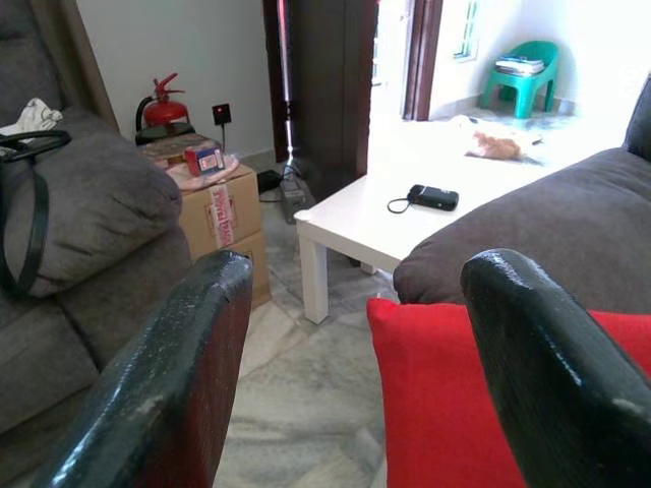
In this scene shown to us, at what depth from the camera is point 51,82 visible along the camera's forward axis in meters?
0.938

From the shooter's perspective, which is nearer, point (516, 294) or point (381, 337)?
point (516, 294)

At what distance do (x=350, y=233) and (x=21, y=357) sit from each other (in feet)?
1.985

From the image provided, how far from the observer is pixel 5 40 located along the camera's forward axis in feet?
2.903

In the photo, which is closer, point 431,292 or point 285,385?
point 431,292

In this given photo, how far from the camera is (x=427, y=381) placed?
1.072 feet

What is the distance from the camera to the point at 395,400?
346mm

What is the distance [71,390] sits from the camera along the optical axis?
0.704 metres

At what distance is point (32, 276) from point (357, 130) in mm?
773

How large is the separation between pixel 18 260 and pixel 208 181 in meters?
0.423

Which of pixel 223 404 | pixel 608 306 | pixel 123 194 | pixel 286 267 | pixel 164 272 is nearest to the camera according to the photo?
pixel 223 404

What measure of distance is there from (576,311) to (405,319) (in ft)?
0.944

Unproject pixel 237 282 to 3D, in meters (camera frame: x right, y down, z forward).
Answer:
(-0.019, 0.008, 0.084)

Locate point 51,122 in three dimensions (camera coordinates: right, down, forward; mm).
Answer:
(-606, -268, 888)

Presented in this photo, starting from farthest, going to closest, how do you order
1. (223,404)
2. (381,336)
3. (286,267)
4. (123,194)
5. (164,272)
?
(286,267)
(164,272)
(123,194)
(381,336)
(223,404)

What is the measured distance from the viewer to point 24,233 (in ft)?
1.954

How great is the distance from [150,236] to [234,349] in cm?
63.6

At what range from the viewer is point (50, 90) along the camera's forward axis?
93.3cm

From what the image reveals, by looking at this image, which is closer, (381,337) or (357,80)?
(381,337)

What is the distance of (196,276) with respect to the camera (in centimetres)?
8.1

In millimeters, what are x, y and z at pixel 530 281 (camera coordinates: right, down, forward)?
(39, 7, 79)

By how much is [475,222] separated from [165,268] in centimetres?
52.7

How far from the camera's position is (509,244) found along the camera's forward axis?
473 millimetres
